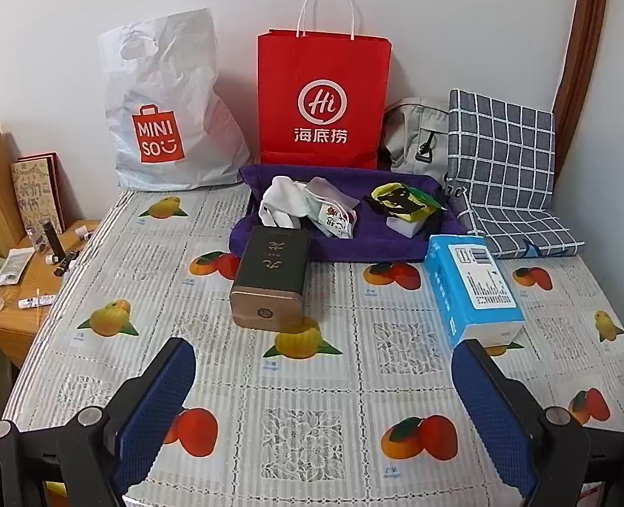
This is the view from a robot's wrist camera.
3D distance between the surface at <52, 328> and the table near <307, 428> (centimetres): 35.0
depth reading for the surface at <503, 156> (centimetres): 58.4
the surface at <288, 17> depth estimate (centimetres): 57.3
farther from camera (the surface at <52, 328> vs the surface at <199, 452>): surface at <52, 328>
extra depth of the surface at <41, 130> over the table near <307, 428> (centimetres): 34.0
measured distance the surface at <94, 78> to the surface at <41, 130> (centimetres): 22.4
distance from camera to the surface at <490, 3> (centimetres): 53.9
